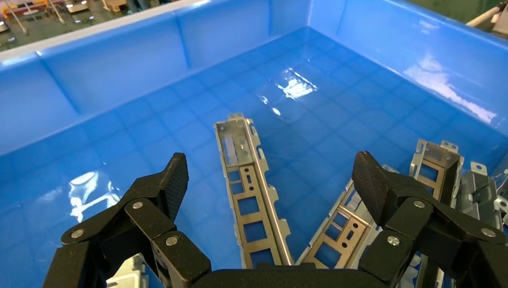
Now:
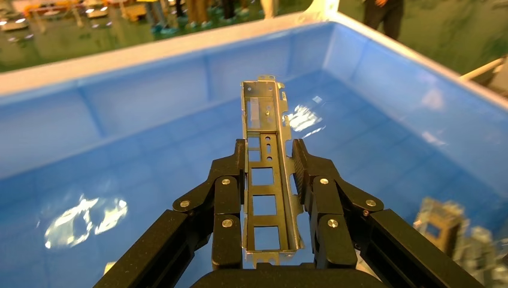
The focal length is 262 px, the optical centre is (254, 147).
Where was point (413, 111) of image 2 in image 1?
[402, 57]
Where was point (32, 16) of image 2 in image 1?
[11, 18]
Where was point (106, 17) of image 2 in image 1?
[87, 10]
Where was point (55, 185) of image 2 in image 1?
[35, 167]
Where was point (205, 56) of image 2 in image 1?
[176, 18]
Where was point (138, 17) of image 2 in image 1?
[120, 8]
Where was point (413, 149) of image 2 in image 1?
[405, 97]
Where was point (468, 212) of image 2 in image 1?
[463, 150]
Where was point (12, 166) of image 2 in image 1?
out of view
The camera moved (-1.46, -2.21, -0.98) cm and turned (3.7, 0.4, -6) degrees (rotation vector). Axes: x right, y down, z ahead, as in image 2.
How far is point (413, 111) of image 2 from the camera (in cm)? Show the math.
Same point in image 1: (402, 57)
Lens distortion: small
Without the rotation = (402, 57) rotated by (-3.7, -0.4, 6) degrees = (405, 91)
Parallax in y = 91 − 111 = -20 px
Pixels from centre = 91 − 147 = -56 px
Depth = (focal length × move down − pixels from centre × move ahead) ÷ parallax = (262 × (-2.21) − (-56) × (-0.98)) ÷ (-20) = (-579.02 − 54.88) ÷ (-20) = -633.9 ÷ (-20) = 31.7 cm
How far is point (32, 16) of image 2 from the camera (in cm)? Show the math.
Same point in image 1: (11, 18)
Lens distortion: small
Without the rotation = (11, 18) rotated by (-3.7, -0.4, 6) degrees = (29, 14)
Parallax in x = 29 − 32 = -3 px, too small to triangulate
Estimated depth ≈ 309.4 cm
